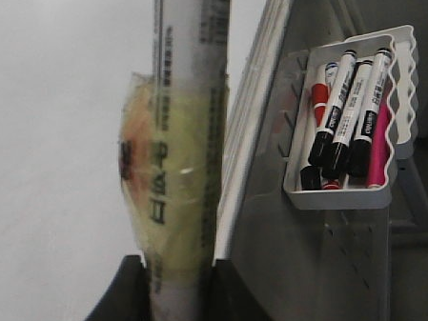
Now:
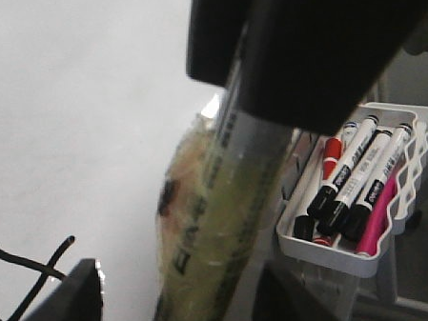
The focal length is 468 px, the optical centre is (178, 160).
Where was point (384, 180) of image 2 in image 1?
[376, 109]
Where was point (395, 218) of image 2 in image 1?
[397, 143]
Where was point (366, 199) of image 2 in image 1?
[363, 132]
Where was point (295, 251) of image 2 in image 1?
[308, 203]
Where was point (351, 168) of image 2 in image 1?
[340, 107]
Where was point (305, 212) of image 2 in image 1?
[307, 163]
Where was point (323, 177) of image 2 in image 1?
[317, 124]
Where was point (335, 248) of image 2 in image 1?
[345, 188]
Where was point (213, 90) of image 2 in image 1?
hidden
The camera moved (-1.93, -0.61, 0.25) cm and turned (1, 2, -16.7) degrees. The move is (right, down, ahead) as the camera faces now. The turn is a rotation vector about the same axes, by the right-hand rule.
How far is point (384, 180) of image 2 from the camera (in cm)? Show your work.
Match in image 1: (376, 109)
Lens distortion: small
Corrected for the turn = (376, 109) rotated by (-1, -2, 16.7) degrees = (362, 174)
Disparity in x = 362 − 384 = -22 px
Pixels from centre = 362 − 178 = 184 px
Depth = (focal length × move right − pixels from centre × move ahead) ÷ disparity = (468 × (-1.93) − 184 × 0.25) ÷ (-22) = (-903.24 − 46) ÷ (-22) = -949.24 ÷ (-22) = 43.1 cm
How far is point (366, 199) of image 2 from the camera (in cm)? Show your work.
Match in image 1: (363, 132)
Lens distortion: small
Corrected for the turn = (363, 132) rotated by (-1, -2, 16.7) degrees = (344, 192)
Disparity in x = 344 − 366 = -22 px
Pixels from centre = 344 − 178 = 166 px
Depth = (focal length × move right − pixels from centre × move ahead) ÷ disparity = (468 × (-1.93) − 166 × 0.25) ÷ (-22) = (-903.24 − 41.5) ÷ (-22) = -944.74 ÷ (-22) = 42.9 cm
